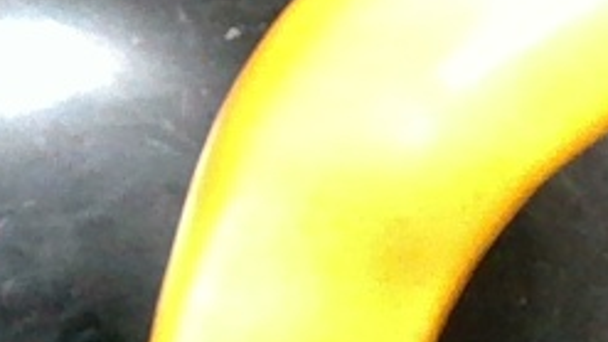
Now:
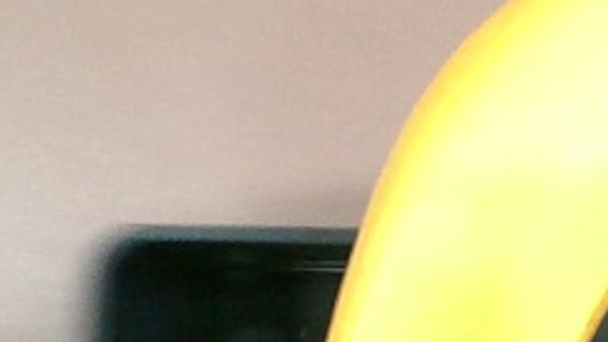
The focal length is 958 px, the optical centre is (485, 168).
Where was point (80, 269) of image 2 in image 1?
out of view
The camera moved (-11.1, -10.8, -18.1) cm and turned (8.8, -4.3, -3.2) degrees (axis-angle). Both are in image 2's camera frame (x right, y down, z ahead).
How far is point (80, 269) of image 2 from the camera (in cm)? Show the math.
Match in image 1: out of view, so can't triangulate
Estimated depth ≈ 33.8 cm
